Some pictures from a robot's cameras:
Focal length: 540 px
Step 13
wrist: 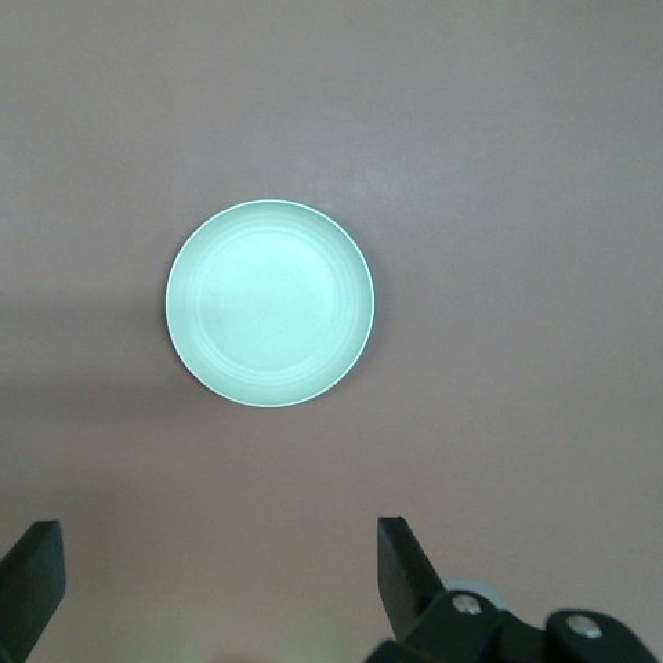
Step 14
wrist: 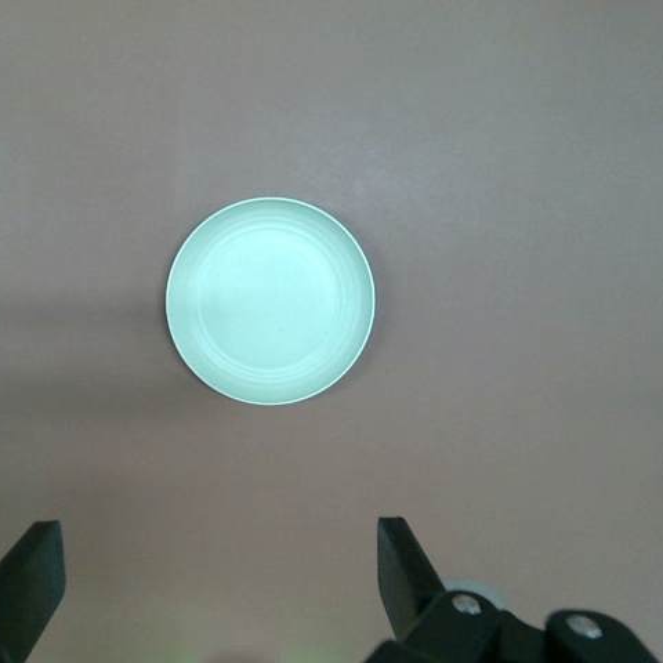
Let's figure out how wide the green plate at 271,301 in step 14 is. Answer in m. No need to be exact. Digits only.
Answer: 0.23
